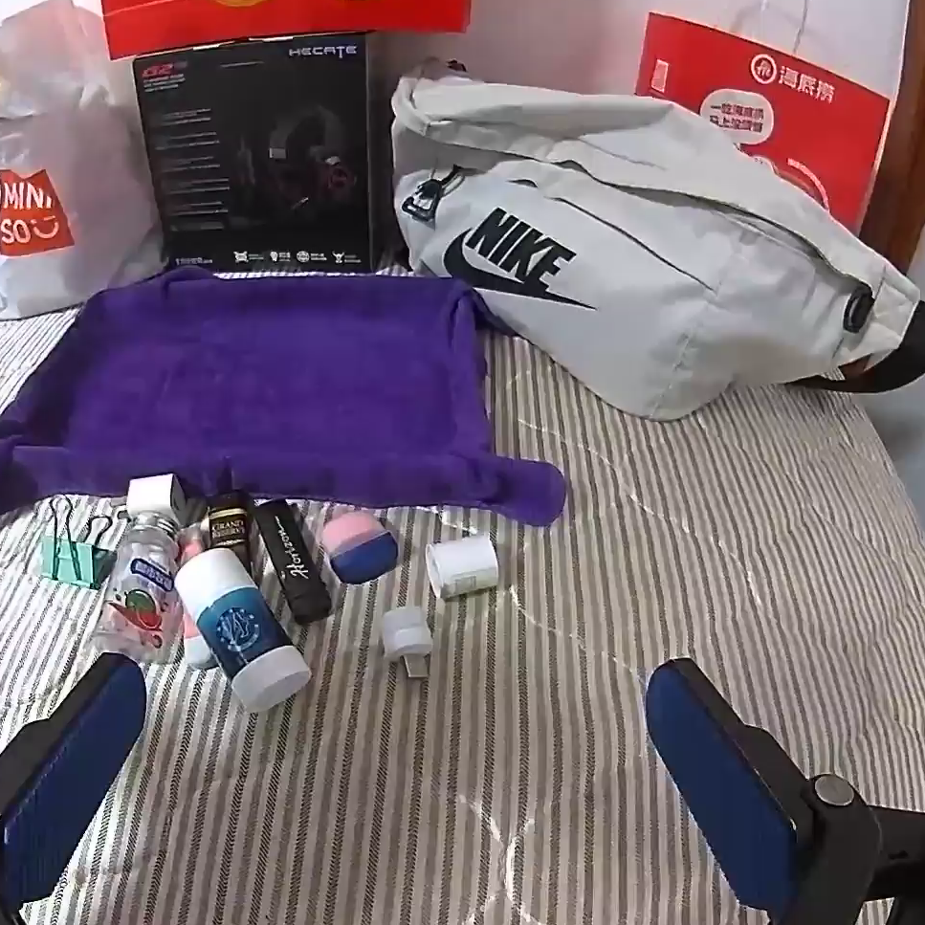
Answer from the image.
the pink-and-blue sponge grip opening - 36 mm
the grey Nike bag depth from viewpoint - 343 mm
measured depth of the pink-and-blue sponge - 307 mm
